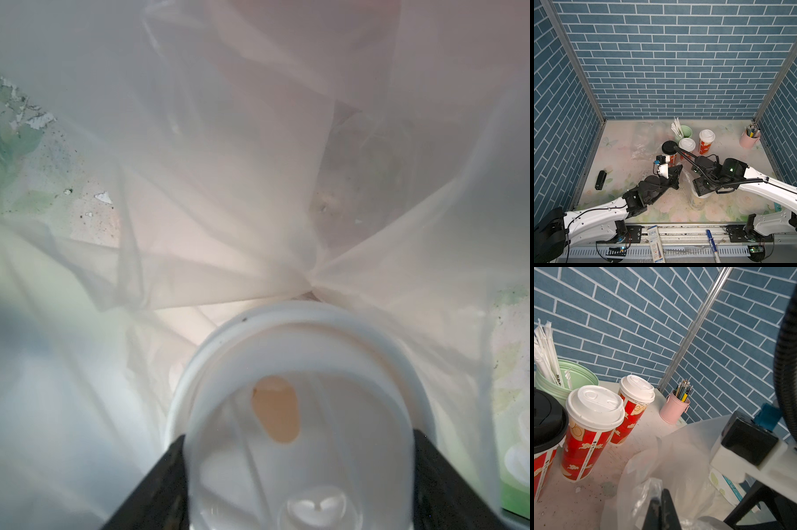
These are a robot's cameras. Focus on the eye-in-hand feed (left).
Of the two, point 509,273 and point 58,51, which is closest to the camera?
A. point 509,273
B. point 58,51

A

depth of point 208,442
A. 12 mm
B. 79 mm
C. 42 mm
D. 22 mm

B

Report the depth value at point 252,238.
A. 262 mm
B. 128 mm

A

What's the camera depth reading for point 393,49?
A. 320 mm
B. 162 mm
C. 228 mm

C

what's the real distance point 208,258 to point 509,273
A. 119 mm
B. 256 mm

B

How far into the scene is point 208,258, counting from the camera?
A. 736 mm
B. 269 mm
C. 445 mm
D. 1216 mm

B

